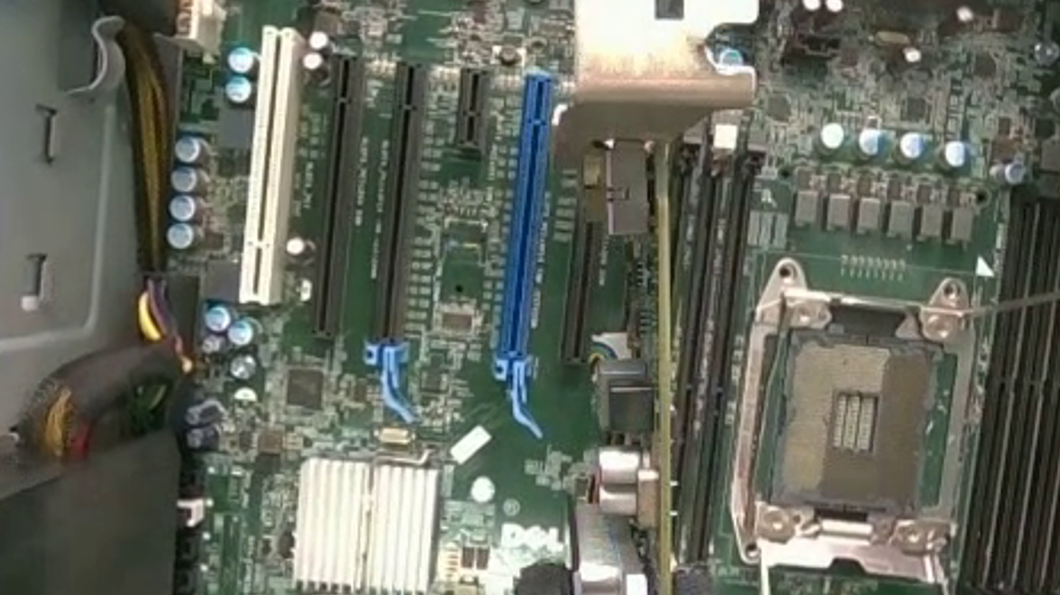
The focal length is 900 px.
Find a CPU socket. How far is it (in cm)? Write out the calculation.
Pixel: (846, 413)
Opposite edges: (836, 563), (866, 298)
Size in pixels = sqrt((866 - 836)**2 + (563 - 298)**2) = 267 px
Real size ~ 8.7 cm
Distance = focal length * real size / size in pixels = 900 * 8.7 / 267 = 29.3 cm
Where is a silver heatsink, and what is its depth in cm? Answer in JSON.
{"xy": [365, 525], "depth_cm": 29.2}
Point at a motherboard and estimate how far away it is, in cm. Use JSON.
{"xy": [427, 352], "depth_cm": 29.5}
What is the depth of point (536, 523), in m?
0.300
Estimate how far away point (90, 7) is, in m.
0.243
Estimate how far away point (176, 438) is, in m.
0.284
